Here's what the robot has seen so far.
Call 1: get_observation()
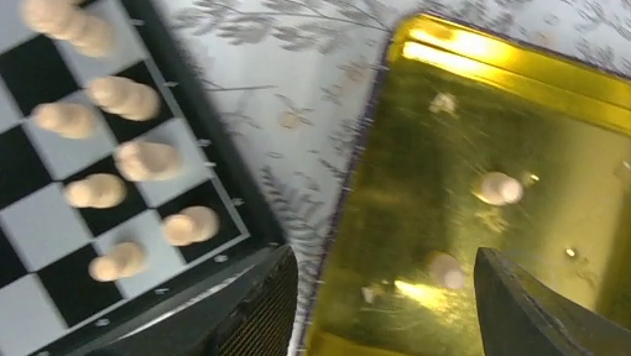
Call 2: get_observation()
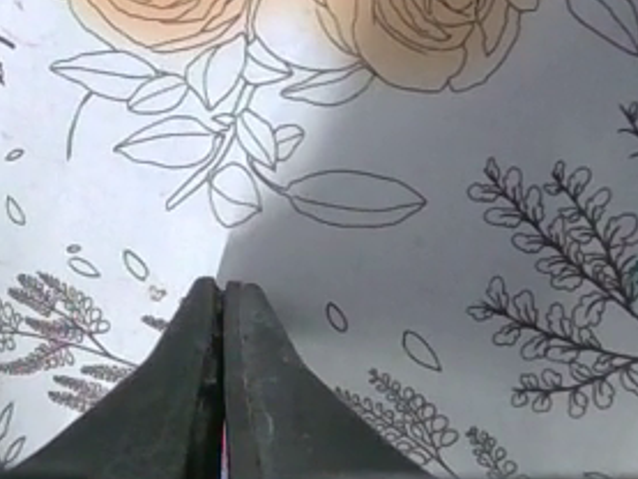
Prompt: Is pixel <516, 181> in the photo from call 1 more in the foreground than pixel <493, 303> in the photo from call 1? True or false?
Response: False

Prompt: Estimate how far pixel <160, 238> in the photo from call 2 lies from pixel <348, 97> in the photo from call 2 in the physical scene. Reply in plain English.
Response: In the real scene, pixel <348, 97> in the photo from call 2 and pixel <160, 238> in the photo from call 2 are separated by 0.039 m, point to point.

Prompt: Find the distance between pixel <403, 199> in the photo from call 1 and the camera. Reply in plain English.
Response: The estimated depth of pixel <403, 199> in the photo from call 1 from the camera is 0.268 m.

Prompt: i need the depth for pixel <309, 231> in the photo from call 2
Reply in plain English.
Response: The image puts pixel <309, 231> in the photo from call 2 at a depth of 0.147 m.

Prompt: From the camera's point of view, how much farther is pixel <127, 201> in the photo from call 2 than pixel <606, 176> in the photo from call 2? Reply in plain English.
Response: Behind pixel <606, 176> in the photo from call 2, at a greater camera distance, sits pixel <127, 201> in the photo from call 2, by 0.027 m.

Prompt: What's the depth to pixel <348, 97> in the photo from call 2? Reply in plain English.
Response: The distance between the lens and pixel <348, 97> in the photo from call 2 is 0.141 m.

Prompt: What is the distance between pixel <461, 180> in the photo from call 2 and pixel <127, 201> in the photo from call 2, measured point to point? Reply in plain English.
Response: The distance of pixel <461, 180> in the photo from call 2 from pixel <127, 201> in the photo from call 2 is about 0.054 m.

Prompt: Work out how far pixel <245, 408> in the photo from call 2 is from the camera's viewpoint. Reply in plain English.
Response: Pixel <245, 408> in the photo from call 2 sits 0.094 m from the camera.

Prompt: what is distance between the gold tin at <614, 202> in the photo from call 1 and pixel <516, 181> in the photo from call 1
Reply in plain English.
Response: In the real scene, the gold tin at <614, 202> in the photo from call 1 and pixel <516, 181> in the photo from call 1 are separated by 0.054 m, point to point.

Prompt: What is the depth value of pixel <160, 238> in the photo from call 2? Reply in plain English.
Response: The distance from the camera to pixel <160, 238> in the photo from call 2 is 0.157 m.

